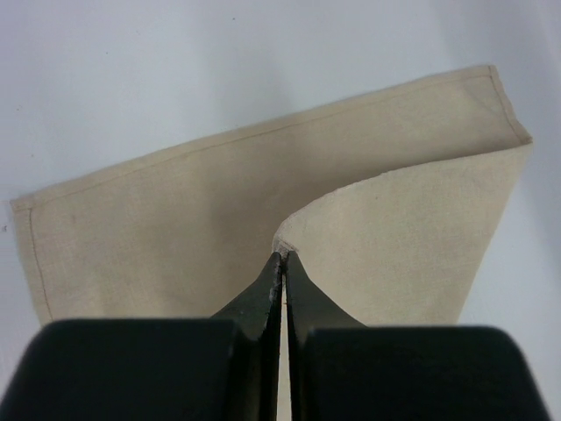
Between the spot at (408, 178) and the napkin located at (174, 211), the greater distance from the camera belongs to the spot at (408, 178).
The camera sees the spot at (416, 134) at a depth of 35cm.
Of the pair the spot at (482, 46) and the spot at (195, 138), the one farther out is the spot at (482, 46).
The spot at (78, 18) sits 28cm from the camera.
The distance between the lens and the spot at (310, 206) is 31cm.
In camera coordinates, the spot at (75, 292) has a depth of 26cm.
